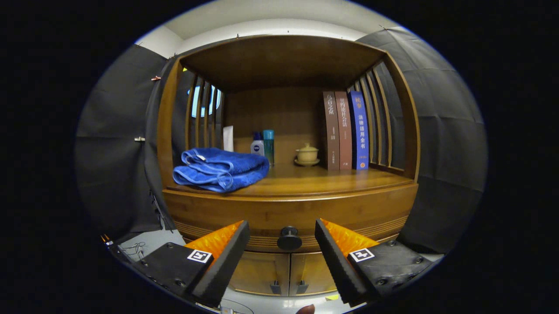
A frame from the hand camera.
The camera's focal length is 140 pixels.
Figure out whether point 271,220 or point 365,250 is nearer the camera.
point 365,250
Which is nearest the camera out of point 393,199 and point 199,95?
point 393,199
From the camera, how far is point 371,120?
about 37 centimetres
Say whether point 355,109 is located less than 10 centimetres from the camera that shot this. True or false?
false
